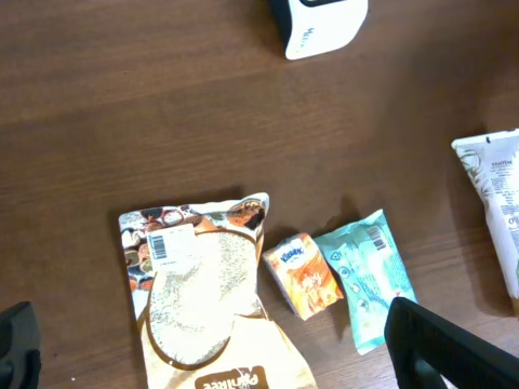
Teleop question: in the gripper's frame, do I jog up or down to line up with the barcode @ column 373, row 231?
Down.

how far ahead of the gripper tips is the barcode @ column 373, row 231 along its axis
Roughly 238 mm.

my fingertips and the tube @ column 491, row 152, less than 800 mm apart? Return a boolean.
True

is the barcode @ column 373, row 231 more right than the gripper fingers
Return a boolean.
True

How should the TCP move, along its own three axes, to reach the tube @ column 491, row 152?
Right 317 mm; down 59 mm; forward 309 mm.

